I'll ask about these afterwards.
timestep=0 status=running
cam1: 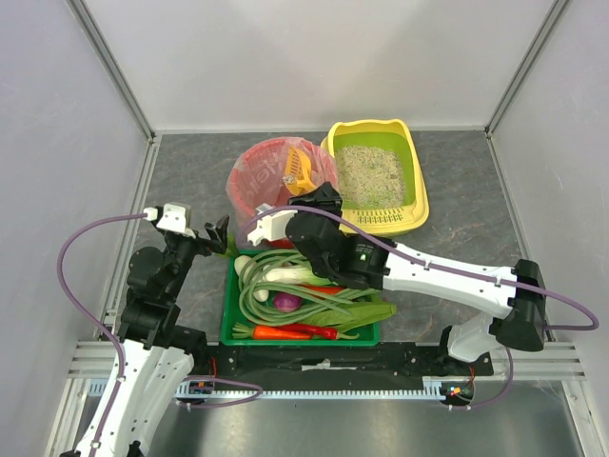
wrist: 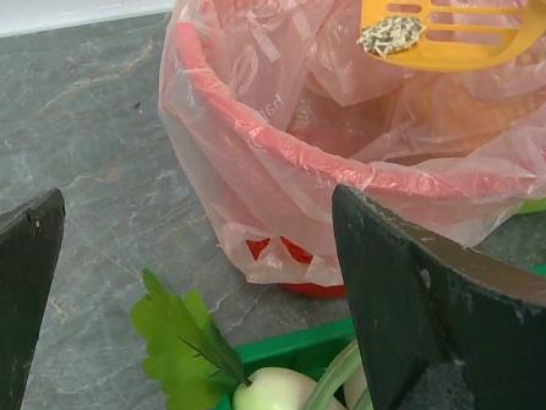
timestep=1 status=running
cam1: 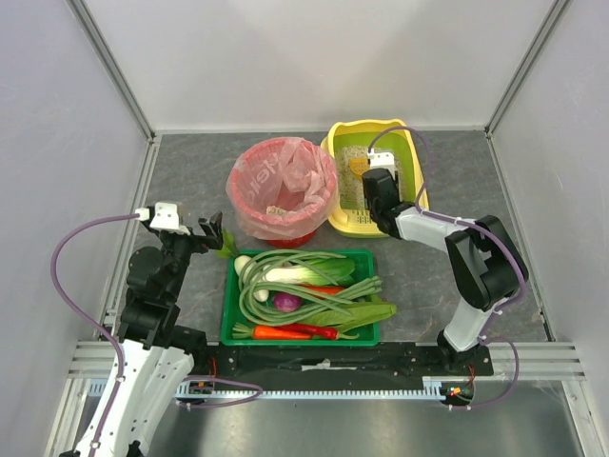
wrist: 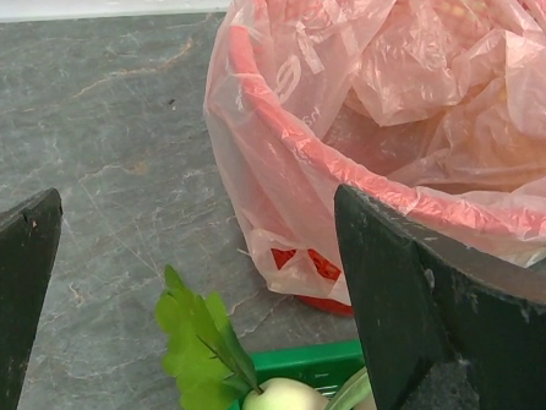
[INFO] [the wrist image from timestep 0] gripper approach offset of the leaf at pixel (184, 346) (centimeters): 0.5
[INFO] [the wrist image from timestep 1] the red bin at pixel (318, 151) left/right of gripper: right
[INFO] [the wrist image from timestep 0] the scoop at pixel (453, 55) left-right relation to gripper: right
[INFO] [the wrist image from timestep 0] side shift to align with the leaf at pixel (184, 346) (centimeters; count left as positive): +0.9
